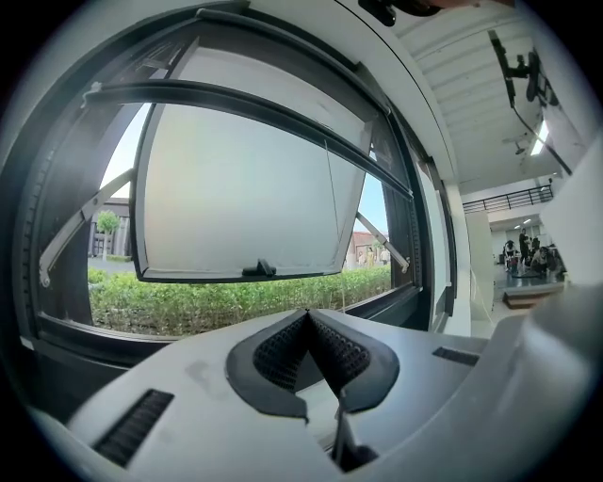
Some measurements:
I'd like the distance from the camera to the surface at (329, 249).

0.629m

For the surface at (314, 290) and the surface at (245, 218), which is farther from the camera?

the surface at (314, 290)

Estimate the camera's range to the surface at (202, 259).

0.377m

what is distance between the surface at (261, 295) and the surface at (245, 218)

0.809m

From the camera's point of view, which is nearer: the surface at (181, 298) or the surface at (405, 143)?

the surface at (405, 143)

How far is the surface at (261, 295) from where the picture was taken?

1.041m

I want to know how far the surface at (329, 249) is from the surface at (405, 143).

0.559m

